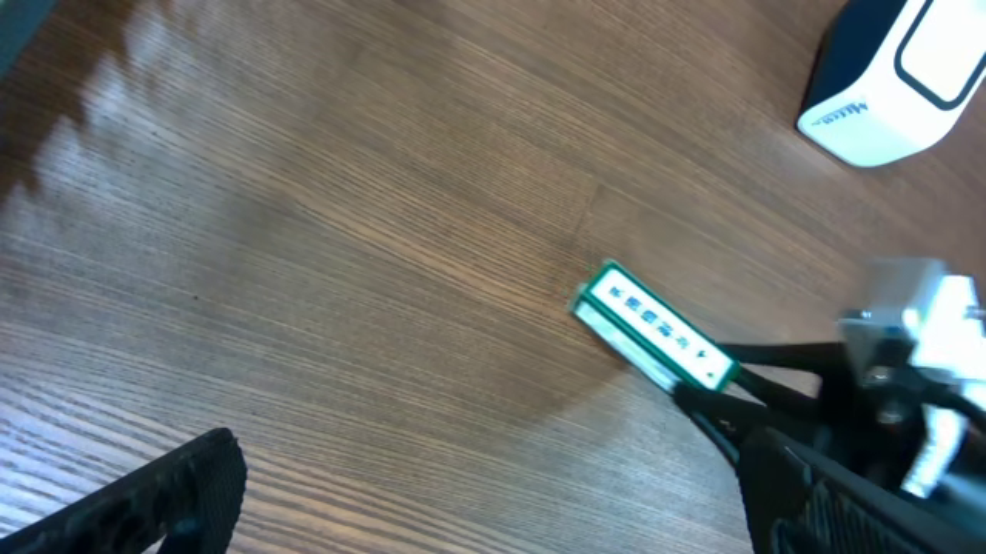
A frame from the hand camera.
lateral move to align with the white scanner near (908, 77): 27.5 cm to the right
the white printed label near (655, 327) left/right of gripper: Right
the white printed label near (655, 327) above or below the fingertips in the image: Above
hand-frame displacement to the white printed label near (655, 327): 9.0 cm to the right, then 7.6 cm down, then 16.9 cm forward
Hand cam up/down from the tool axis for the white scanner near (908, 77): Up
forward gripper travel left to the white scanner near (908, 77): 28.6 cm
